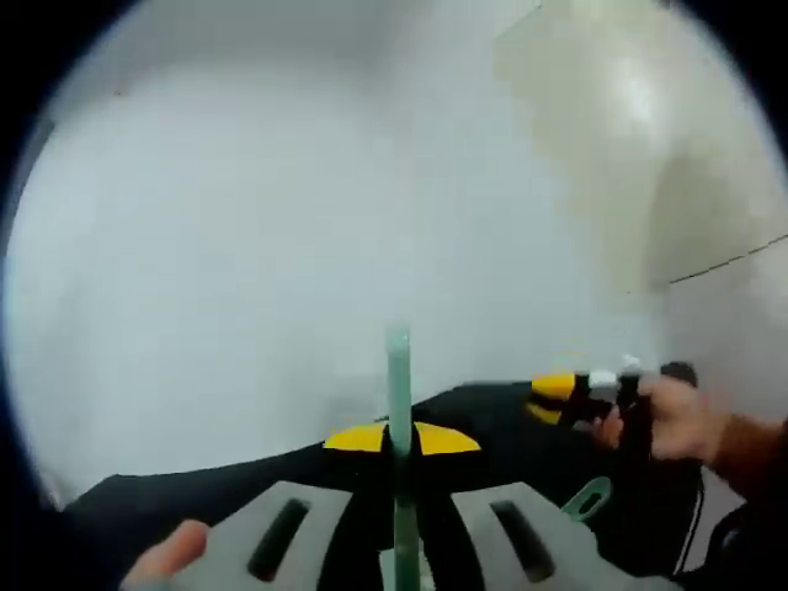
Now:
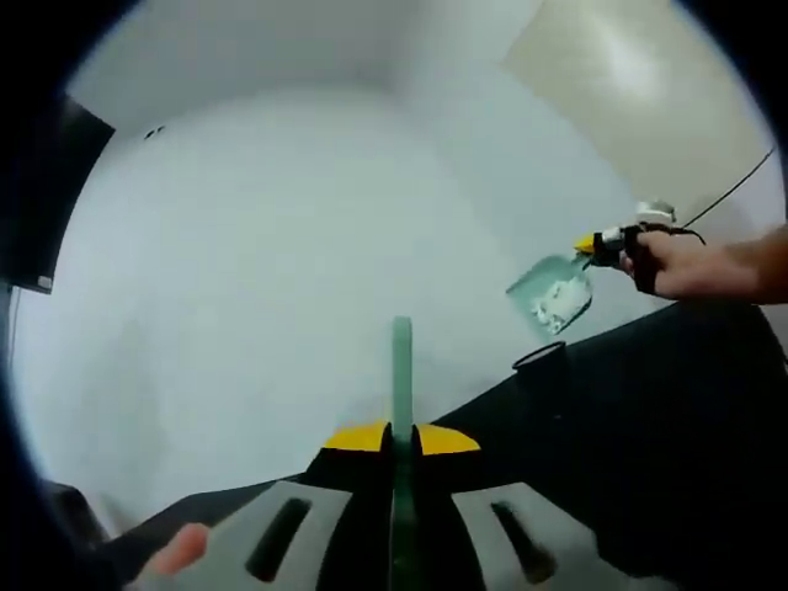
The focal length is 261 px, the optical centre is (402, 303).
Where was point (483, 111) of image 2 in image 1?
[440, 110]
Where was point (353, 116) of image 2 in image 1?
[305, 99]
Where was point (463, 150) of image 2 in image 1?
[411, 150]
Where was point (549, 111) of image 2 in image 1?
[512, 122]
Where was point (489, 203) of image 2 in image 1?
[425, 212]
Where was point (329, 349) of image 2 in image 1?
[224, 356]
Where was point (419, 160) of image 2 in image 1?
[359, 155]
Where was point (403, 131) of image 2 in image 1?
[353, 120]
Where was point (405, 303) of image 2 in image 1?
[303, 317]
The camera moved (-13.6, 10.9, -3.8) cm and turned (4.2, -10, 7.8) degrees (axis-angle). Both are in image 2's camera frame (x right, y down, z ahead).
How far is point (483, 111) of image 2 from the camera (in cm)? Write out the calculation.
In image 1: (440, 110)
Lens distortion: too large to triangulate
Depth by eye ≈ 73.2 cm
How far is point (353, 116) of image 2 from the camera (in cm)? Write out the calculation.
In image 1: (305, 99)
Lens distortion: too large to triangulate
Depth by eye ≈ 88.8 cm
